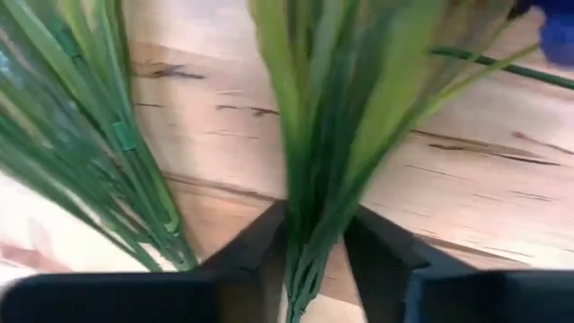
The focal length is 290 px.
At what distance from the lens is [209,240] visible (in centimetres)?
11.1

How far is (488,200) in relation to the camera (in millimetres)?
87

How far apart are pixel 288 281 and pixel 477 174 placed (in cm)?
7.2

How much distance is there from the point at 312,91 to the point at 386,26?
2.6cm

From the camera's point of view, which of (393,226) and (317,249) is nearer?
(393,226)

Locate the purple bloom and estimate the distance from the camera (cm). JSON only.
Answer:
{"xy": [555, 36], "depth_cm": 7.2}

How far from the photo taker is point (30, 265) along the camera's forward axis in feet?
0.43

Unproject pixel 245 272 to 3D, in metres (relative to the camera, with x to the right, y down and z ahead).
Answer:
(-0.009, 0.021, 0.057)

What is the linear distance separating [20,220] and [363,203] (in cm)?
13.8

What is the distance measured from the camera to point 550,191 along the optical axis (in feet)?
0.28

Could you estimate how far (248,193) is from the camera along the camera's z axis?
3.94 inches

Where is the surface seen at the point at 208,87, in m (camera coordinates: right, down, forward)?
(-0.025, -0.023, 0.087)

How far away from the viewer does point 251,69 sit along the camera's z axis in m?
0.08

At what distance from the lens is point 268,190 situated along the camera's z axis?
3.88 inches

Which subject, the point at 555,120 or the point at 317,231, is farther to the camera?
the point at 317,231

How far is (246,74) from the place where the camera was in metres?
0.09

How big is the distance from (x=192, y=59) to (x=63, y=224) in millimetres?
90
